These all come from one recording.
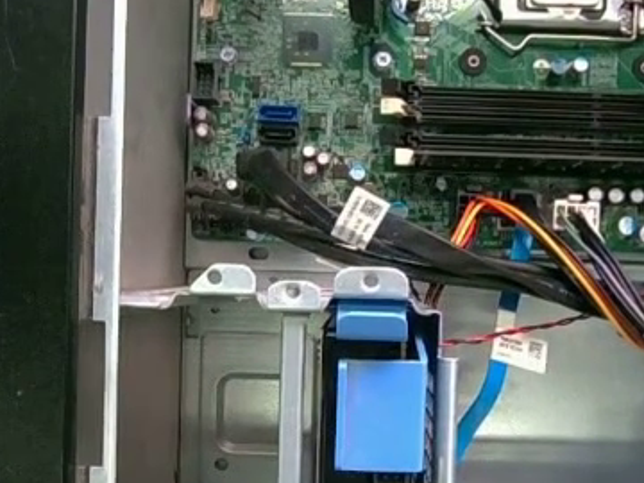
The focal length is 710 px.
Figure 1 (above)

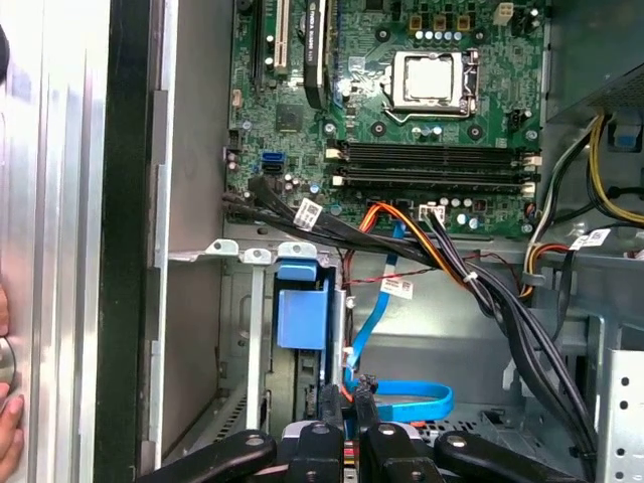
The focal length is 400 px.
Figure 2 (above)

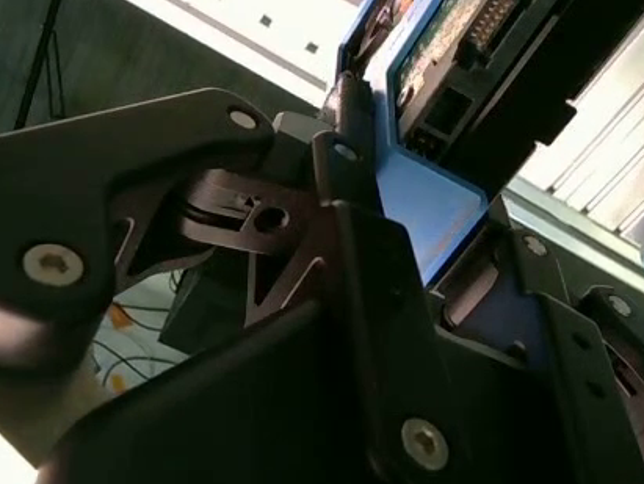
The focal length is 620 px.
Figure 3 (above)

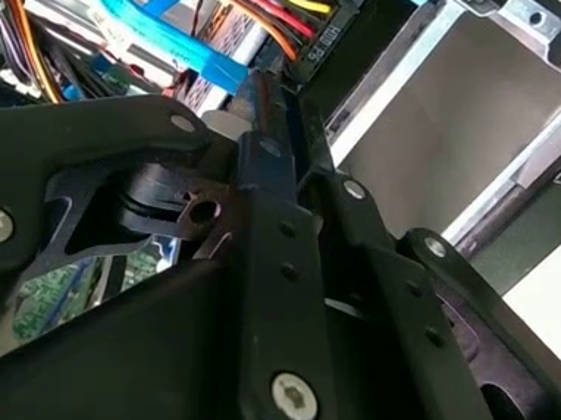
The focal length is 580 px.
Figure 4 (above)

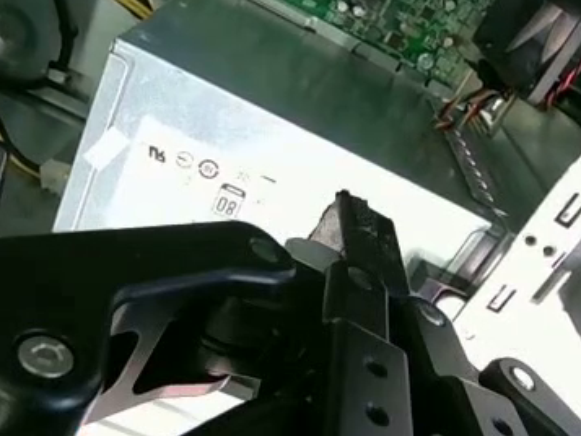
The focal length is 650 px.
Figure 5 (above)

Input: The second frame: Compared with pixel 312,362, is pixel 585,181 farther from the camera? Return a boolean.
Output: true
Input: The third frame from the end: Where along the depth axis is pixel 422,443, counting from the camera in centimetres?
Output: The picture puts pixel 422,443 at a depth of 7 cm.
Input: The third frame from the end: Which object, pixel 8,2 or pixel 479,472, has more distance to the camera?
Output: For pixel 8,2 versus pixel 479,472, the deeper object is pixel 8,2.
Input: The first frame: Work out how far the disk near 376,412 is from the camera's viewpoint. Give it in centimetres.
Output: Along the camera's viewing axis, the disk near 376,412 is 16 cm out.
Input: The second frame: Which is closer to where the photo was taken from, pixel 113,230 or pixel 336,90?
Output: Comparing how far pixel 113,230 and pixel 336,90 are from the camera, the nearer is pixel 113,230.
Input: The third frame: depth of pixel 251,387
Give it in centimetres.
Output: The picture puts pixel 251,387 at a depth of 7 cm.
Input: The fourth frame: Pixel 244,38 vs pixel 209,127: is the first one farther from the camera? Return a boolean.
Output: true
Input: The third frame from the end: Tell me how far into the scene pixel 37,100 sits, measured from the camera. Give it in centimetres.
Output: From where the picture was taken, pixel 37,100 is about 130 cm away.
